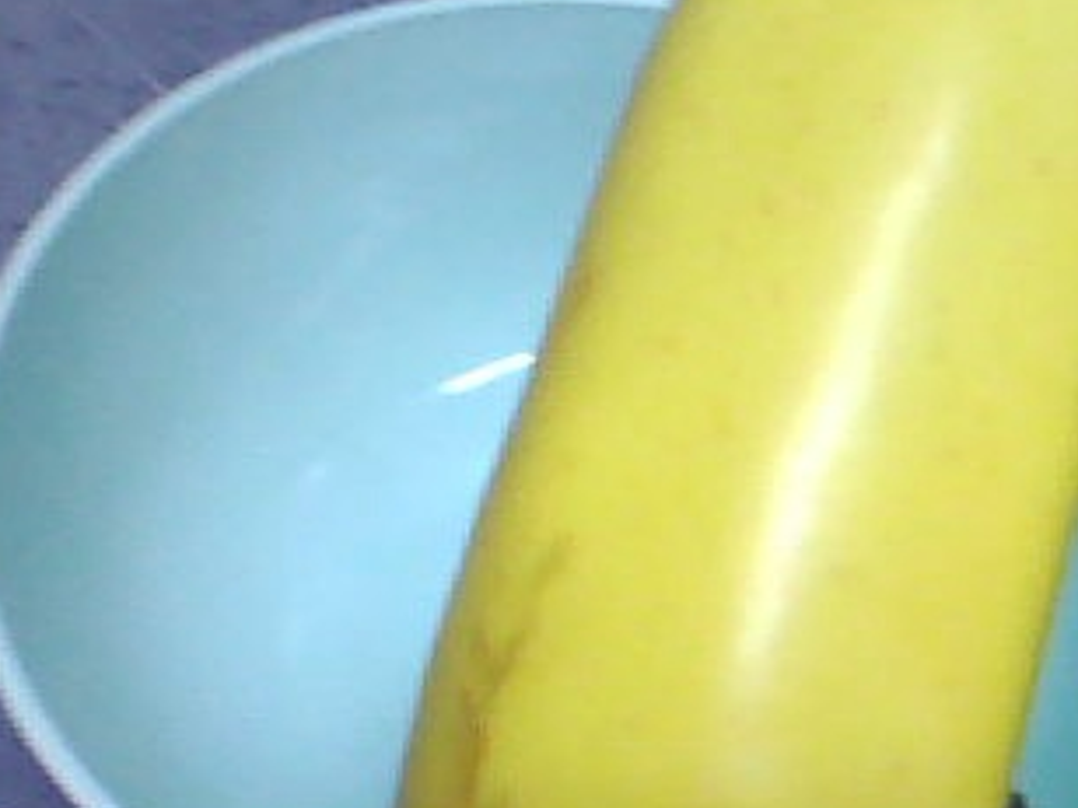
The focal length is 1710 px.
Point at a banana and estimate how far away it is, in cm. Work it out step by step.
Position in the image: (726, 704)
Opposite edges: (445, 623), (1019, 731)
Span in the image = sqrt((1019 - 445)^2 + (731 - 623)^2) = 584 px
True span ≈ 3.6 cm
Distance from the camera = focal length * true span / span in the image = 1710 * 3.6 / 584 = 10.5 cm
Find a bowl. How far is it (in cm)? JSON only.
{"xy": [250, 362], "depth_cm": 32.3}
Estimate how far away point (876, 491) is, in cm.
10.0
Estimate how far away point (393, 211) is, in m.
0.331
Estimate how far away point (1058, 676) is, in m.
0.300
